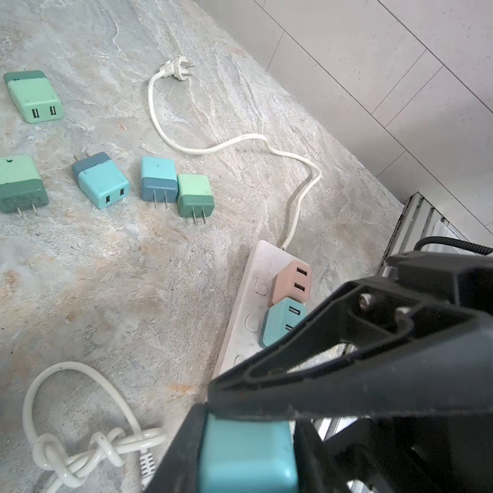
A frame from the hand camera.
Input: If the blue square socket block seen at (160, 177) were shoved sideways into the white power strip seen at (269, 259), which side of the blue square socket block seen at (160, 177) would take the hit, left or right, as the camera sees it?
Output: right
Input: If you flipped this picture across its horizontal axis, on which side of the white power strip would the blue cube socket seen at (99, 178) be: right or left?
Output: left
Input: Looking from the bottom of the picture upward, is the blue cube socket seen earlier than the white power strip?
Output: no
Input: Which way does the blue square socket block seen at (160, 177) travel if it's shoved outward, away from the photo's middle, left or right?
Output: left
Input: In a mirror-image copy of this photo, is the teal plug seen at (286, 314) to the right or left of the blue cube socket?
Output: left
